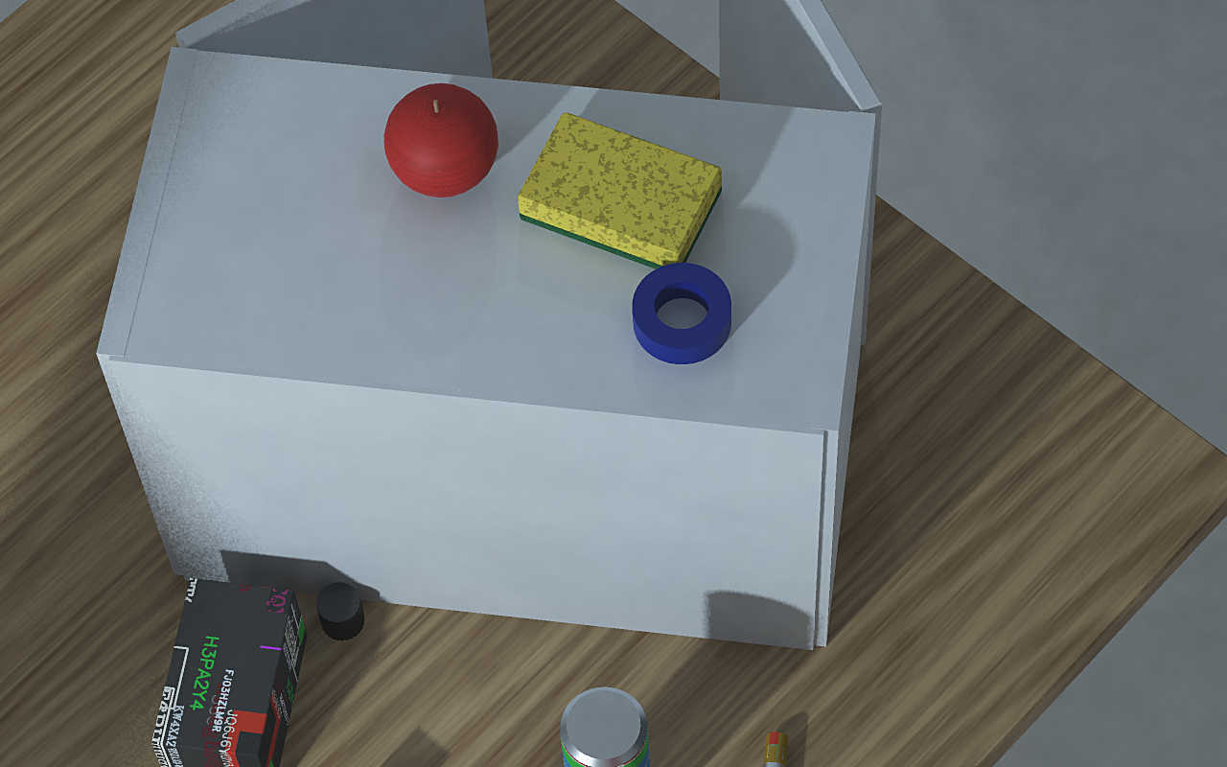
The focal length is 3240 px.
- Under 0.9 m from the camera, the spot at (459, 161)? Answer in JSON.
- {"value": false}
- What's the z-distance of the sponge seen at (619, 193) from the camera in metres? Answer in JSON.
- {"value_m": 1.92}
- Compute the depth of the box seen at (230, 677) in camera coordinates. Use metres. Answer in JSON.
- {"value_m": 2.05}
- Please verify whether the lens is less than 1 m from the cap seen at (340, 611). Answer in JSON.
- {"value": false}
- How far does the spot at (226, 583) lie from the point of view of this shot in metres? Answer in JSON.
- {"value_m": 2.08}
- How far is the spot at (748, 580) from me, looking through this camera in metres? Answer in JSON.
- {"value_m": 2.05}
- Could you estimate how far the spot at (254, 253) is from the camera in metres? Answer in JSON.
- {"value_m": 1.94}
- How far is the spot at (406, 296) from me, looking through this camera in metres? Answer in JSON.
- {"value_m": 1.92}
